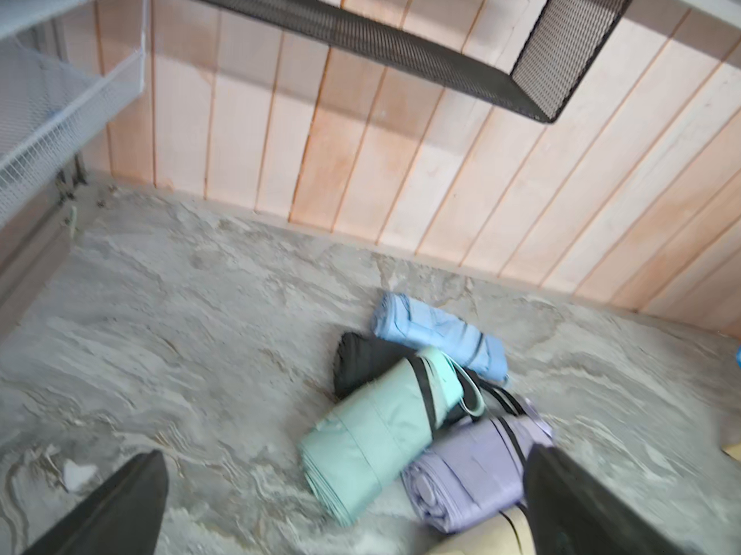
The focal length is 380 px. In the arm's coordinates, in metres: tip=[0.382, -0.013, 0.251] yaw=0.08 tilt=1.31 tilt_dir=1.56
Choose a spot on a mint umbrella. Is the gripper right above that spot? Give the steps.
Mint umbrella: pixel (371, 436)
Going straight down, the gripper lands: below the image
Gap right in the image ≈ 0.084 m
Gap up in the image ≈ 0.094 m
Image right, in the arm's axes = (cos(yaw), sin(yaw)) = (cos(0.08), sin(0.08)) = (0.997, 0.080)
Image up, in the arm's axes = (-sin(yaw), cos(yaw)) = (-0.080, 0.997)
Move = gap right * image right + gap up * image up = 0.084 * (0.997, 0.080) + 0.094 * (-0.080, 0.997) = (0.076, 0.100) m
Target = tip + move = (0.382, -0.013) + (0.076, 0.100) = (0.458, 0.087) m
Length of the move = sqrt(0.076^2 + 0.100^2) = 0.126 m
Lined up (within 0.02 m)? 0.126 >= 0.02, so no
